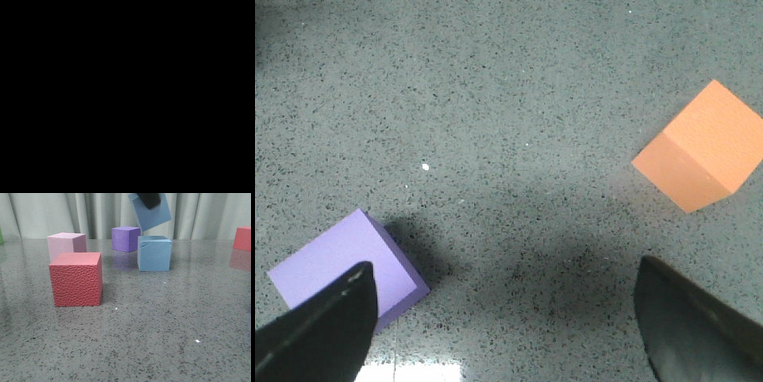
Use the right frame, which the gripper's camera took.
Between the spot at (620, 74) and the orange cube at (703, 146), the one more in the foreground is the orange cube at (703, 146).
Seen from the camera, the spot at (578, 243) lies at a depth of 30.0 cm.
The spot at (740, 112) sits 27.2 cm from the camera.
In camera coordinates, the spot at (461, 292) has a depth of 28.4 cm.
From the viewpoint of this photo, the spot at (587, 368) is 27.5 cm away.
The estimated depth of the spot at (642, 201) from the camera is 31.3 cm.
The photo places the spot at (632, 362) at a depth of 27.8 cm.
